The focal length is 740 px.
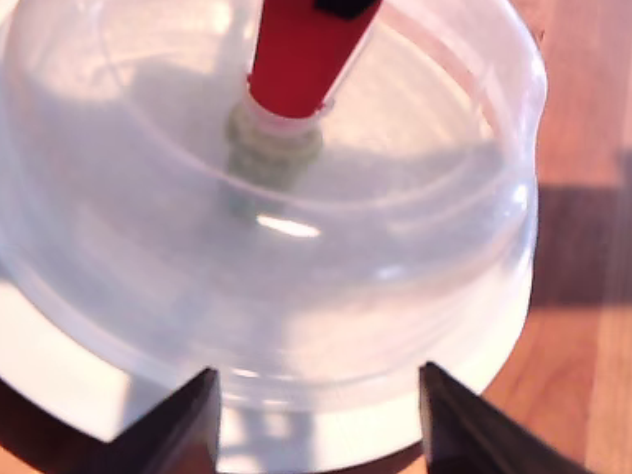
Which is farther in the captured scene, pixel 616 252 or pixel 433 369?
pixel 616 252

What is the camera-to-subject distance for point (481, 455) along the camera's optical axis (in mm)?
98

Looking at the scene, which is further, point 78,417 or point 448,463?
point 78,417

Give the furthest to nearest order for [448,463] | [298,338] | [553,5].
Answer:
[553,5]
[298,338]
[448,463]

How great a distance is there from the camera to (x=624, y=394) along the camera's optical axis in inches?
10.25

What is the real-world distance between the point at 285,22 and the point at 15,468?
0.430 feet

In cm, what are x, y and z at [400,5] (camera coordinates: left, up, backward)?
(-2.7, 7.5, -24.2)

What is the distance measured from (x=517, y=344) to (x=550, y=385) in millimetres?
17

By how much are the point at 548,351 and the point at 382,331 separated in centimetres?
8.0

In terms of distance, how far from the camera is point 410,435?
0.683ft

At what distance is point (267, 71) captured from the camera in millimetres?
199

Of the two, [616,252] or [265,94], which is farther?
[616,252]

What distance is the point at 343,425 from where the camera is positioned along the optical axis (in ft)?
0.671

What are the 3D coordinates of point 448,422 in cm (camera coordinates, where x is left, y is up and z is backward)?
(-2.0, -2.8, -11.1)

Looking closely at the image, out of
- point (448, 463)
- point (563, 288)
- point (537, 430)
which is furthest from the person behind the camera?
point (563, 288)

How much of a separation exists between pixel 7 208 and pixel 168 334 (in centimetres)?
5.7

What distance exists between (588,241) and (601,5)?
17.7 cm

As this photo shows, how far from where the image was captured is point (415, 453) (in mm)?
223

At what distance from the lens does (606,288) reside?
287mm

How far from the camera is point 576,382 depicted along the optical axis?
0.843 feet

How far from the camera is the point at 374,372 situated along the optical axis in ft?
0.707

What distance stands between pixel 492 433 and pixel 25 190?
0.487 feet

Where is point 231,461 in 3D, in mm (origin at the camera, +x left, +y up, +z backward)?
(21, -57, -188)
